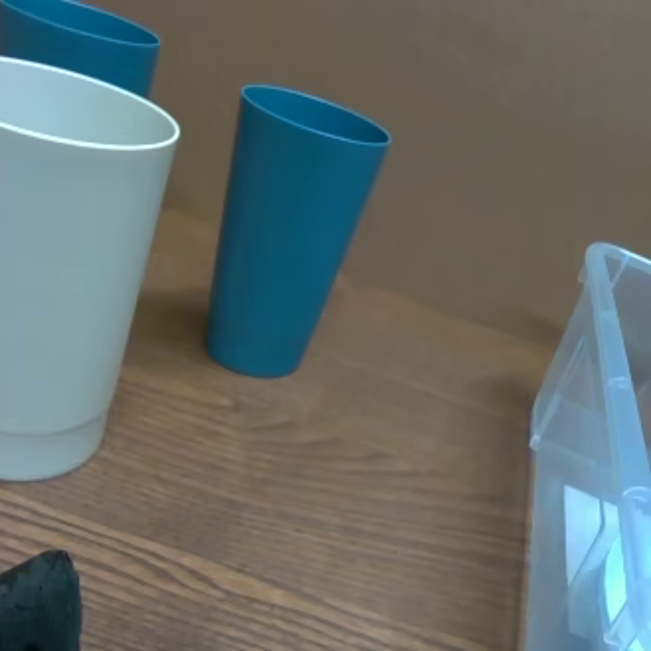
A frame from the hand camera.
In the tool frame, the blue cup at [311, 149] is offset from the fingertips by 1.8 in to the left, 0.9 in up and 11.0 in forward.
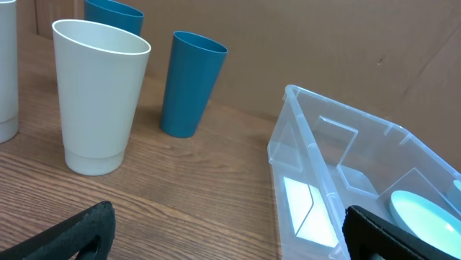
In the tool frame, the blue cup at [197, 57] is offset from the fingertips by 1.9 in to the left, 0.7 in up and 11.1 in forward.
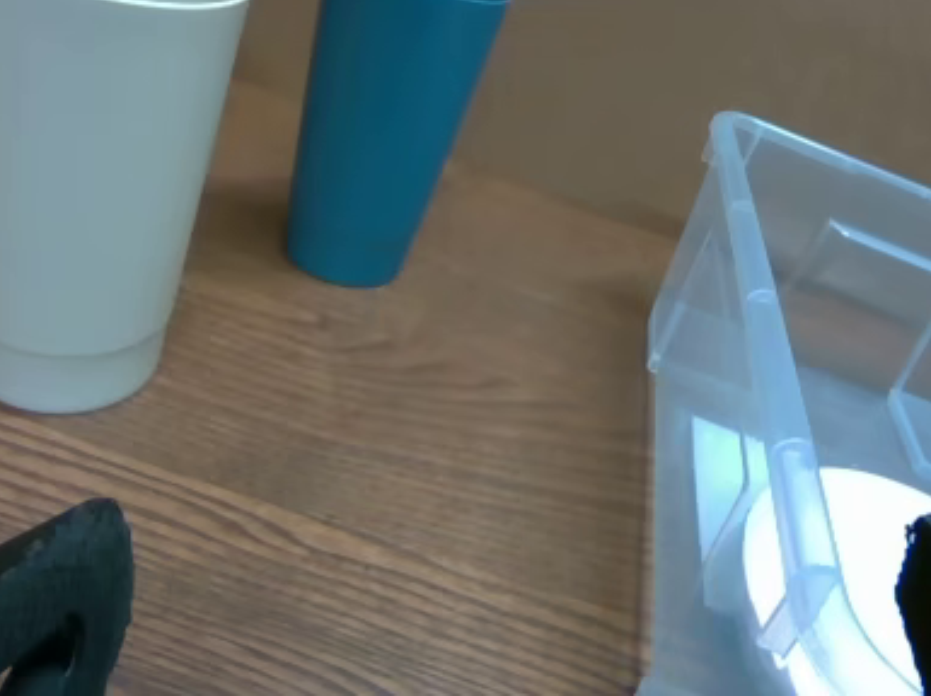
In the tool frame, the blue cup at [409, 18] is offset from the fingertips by 1.9 in to the left, 0.7 in up and 11.1 in forward.
